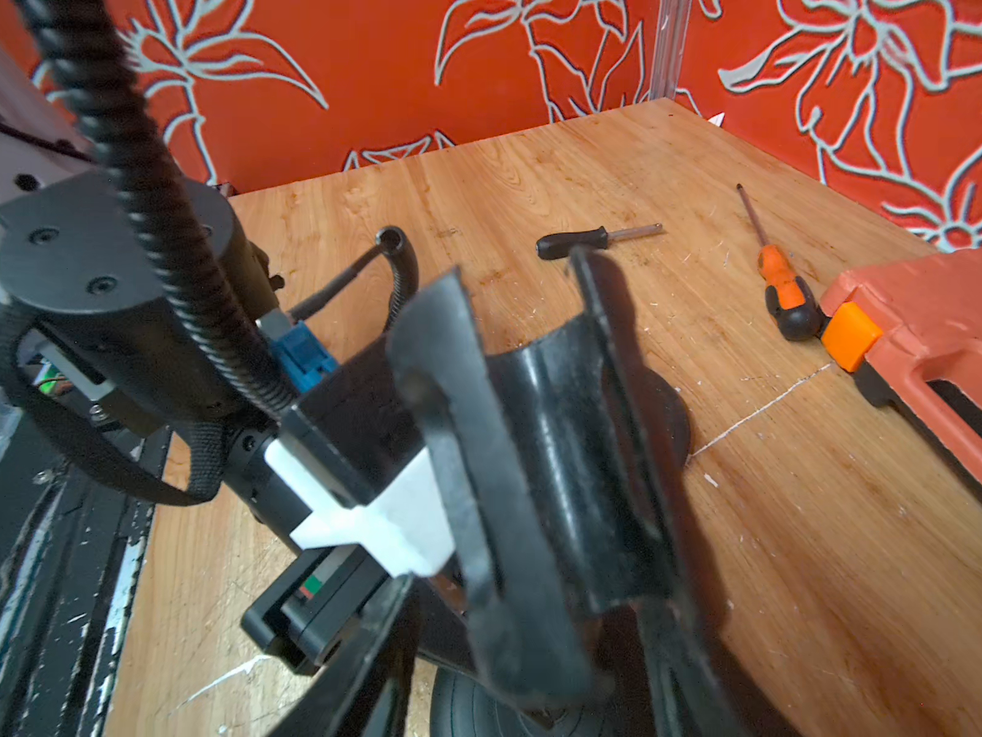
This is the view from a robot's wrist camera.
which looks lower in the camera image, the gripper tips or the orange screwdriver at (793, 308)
the gripper tips
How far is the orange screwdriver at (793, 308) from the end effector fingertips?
roughly 327 mm
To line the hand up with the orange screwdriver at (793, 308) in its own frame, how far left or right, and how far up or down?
right by 206 mm, then down by 26 mm
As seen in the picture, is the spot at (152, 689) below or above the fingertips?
below
